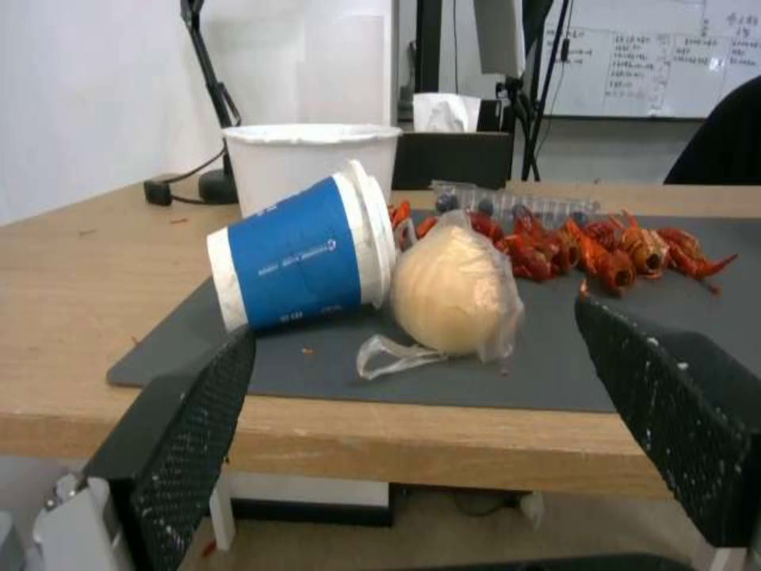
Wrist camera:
Question: Quick question, how long is the blue paper cup (cm)?
Answer: approximately 12.5 cm

Question: At what distance from the camera does the blue paper cup appear (cm)?
Answer: approximately 26.6 cm

